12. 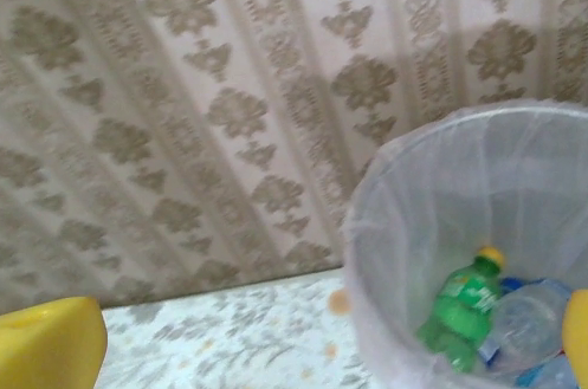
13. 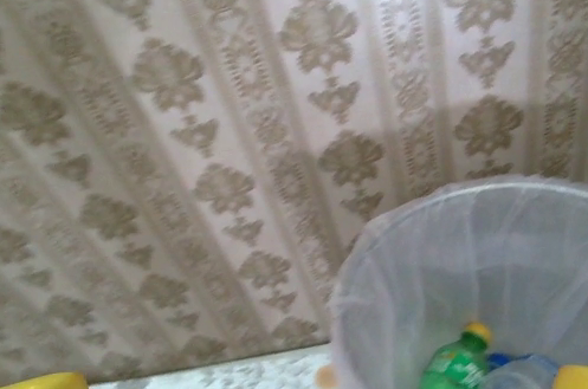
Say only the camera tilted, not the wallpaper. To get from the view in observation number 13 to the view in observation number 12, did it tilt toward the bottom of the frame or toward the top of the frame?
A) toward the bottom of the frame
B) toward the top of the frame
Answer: A)
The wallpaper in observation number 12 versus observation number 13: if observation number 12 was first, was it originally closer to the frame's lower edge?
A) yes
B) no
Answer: B)
